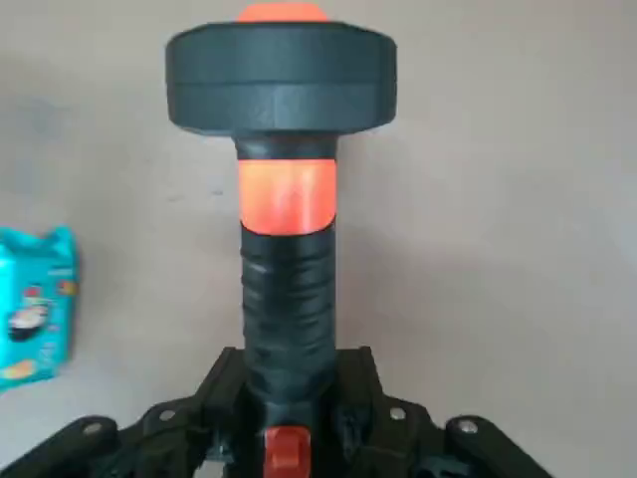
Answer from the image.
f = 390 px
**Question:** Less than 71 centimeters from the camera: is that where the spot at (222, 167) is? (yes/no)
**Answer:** yes

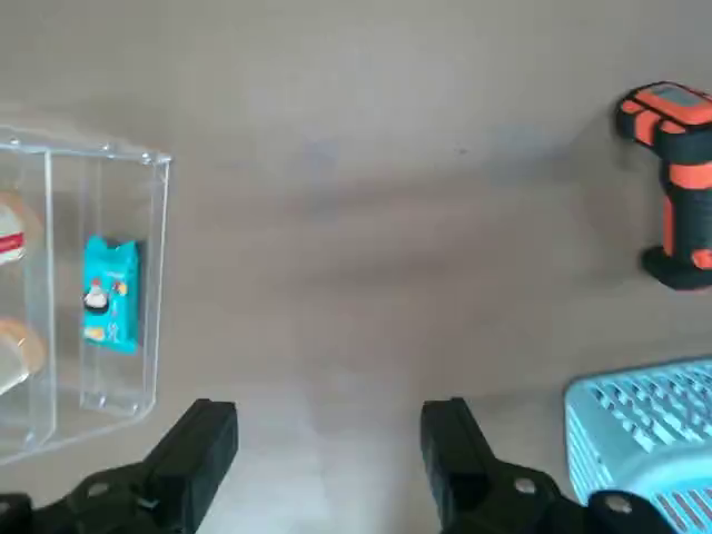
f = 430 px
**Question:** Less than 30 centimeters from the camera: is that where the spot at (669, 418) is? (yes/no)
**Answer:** no

